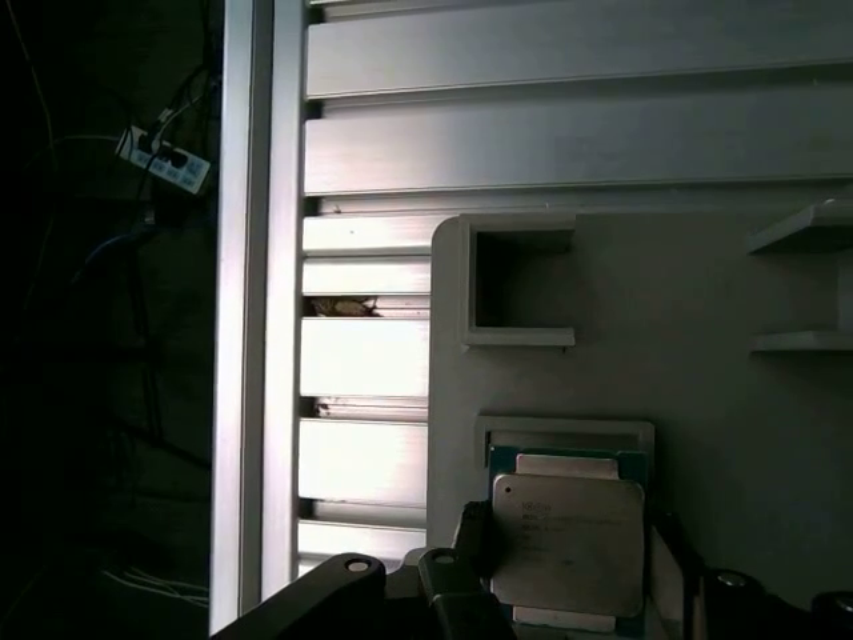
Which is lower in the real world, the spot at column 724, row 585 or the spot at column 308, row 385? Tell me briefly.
It's the spot at column 308, row 385.
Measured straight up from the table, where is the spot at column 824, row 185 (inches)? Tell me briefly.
It's 0 inches up.
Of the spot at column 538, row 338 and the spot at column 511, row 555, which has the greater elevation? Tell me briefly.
The spot at column 511, row 555 is higher.
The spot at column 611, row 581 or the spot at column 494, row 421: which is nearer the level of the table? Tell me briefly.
It's the spot at column 494, row 421.
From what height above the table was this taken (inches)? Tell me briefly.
The camera is at 8 inches.
